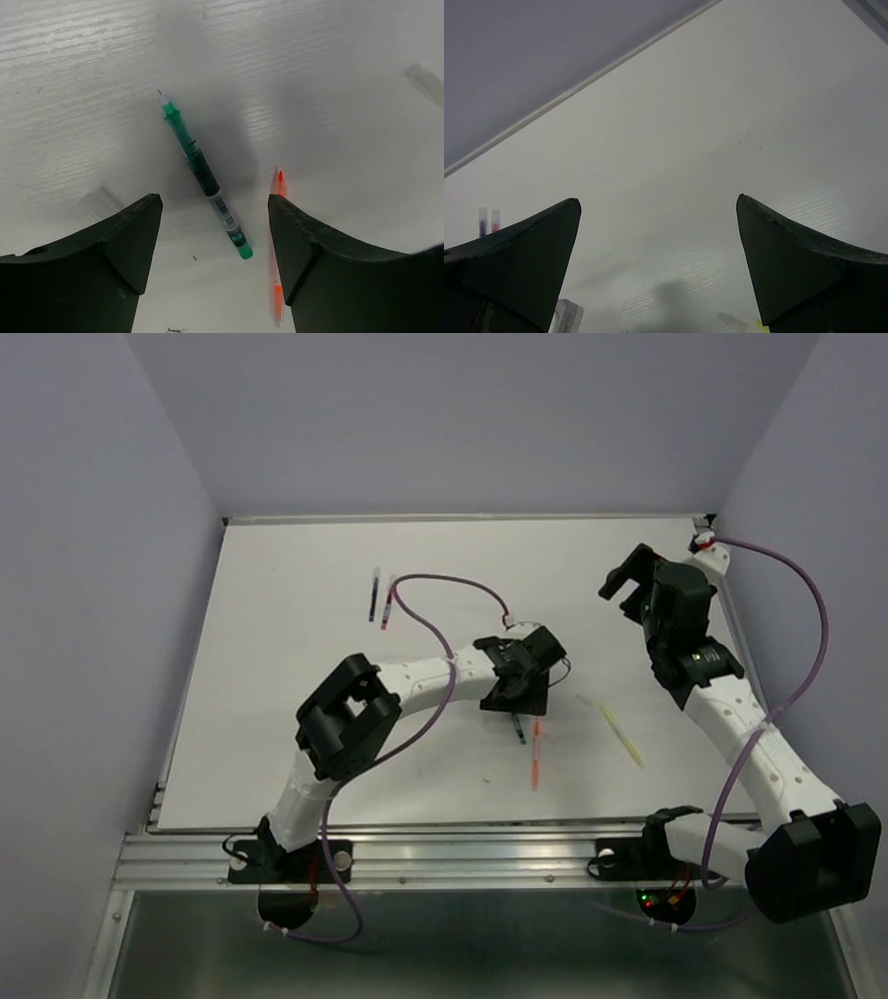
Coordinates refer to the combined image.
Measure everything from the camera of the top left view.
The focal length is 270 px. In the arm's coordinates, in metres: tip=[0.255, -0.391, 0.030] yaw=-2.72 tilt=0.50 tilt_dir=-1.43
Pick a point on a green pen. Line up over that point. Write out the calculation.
Green pen: pixel (203, 174)
Spot straight below the gripper: (211, 189)
Error right in the picture ≈ -0.004 m
Error up in the picture ≈ 0.010 m
Picture right, in the arm's axes = (cos(yaw), sin(yaw)) = (cos(-2.72), sin(-2.72)) = (-0.912, -0.409)
Picture up, in the arm's axes = (-sin(yaw), cos(yaw)) = (0.409, -0.912)
Move = error right · picture right + error up · picture up = -0.004 · (-0.912, -0.409) + 0.010 · (0.409, -0.912) = (0.008, -0.007) m
Goal = tip + move = (0.255, -0.391) + (0.008, -0.007) = (0.263, -0.398) m
Distance to move = √(0.008² + (-0.007)²) = 0.011 m
Lined up to begin with (within 0.02 m)? 0.011 < 0.02, so yes
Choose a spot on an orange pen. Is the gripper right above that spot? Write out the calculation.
Orange pen: pixel (278, 185)
Spot straight below the gripper: (211, 189)
Error right in the picture ≈ 0.042 m
Error up in the picture ≈ -0.004 m
Picture right, in the arm's axes = (cos(yaw), sin(yaw)) = (cos(-2.72), sin(-2.72)) = (-0.912, -0.409)
Picture up, in the arm's axes = (-sin(yaw), cos(yaw)) = (0.409, -0.912)
Move = error right · picture right + error up · picture up = 0.042 · (-0.912, -0.409) + (-0.004) · (0.409, -0.912) = (-0.040, -0.014) m
Goal = tip + move = (0.255, -0.391) + (-0.040, -0.014) = (0.215, -0.405) m
Distance to move = √((-0.040)² + (-0.014)²) = 0.042 m
Lined up (within 0.02 m)? 0.042 ≥ 0.02, so no
